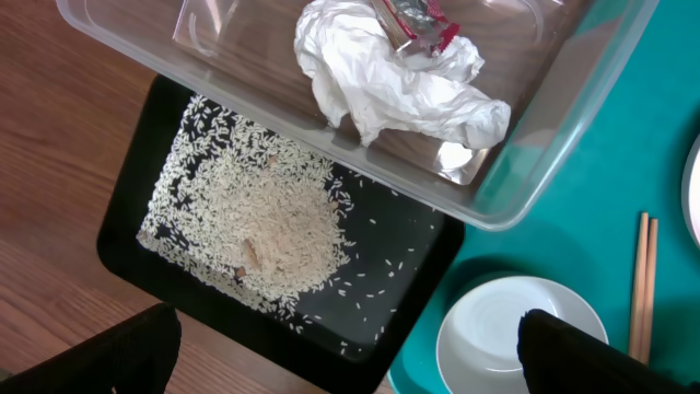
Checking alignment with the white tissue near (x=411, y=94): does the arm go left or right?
right
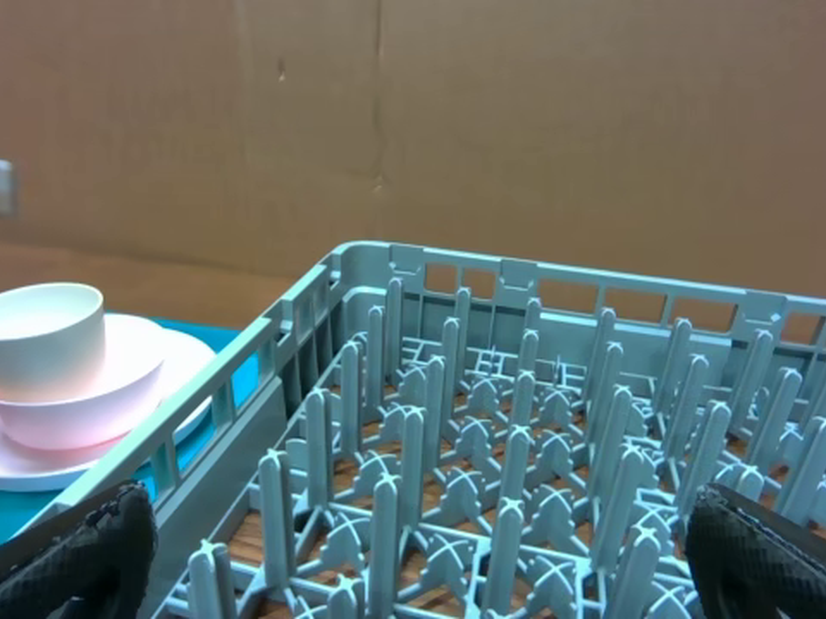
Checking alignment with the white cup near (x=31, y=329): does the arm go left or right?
left
